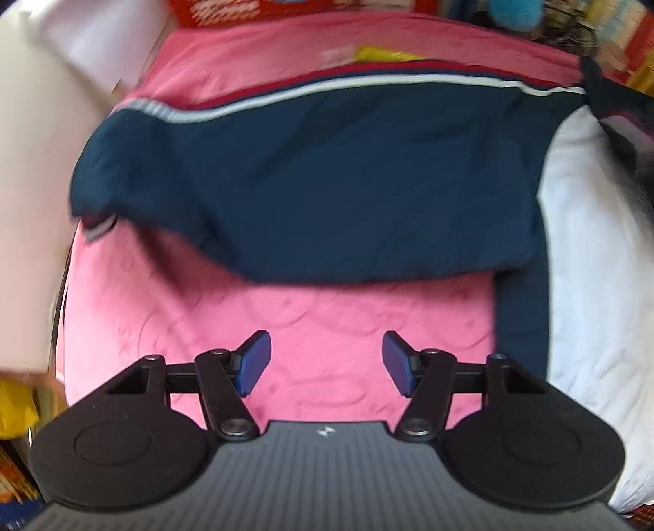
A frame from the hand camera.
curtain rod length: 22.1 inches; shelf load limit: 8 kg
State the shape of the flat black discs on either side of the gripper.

Round

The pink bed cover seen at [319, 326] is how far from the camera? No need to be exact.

About 18 cm.

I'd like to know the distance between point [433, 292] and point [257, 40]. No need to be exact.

I get 30 cm.

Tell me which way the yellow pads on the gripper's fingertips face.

The fingertip pads are blue, not yellow; they face inward.

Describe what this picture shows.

A black and grey gripper with blue-tipped fingers is held over a dark navy garment with white and red trim, which lies on pink fabric with white fabric to the right.

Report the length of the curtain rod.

The curtain rod is 22.1 inches long.

